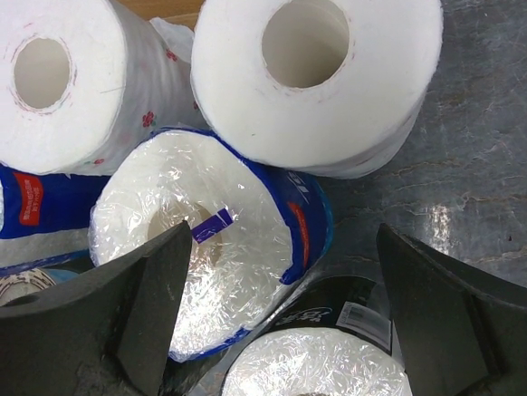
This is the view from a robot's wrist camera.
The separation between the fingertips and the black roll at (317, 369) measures 6.2 cm.
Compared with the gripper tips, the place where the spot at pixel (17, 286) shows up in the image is lower.
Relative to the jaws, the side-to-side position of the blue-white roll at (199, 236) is 3.7 cm to the left.
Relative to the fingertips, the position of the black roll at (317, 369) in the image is lower.
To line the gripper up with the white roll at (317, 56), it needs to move 1.5 cm to the right.
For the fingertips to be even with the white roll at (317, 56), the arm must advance 6.2 cm.
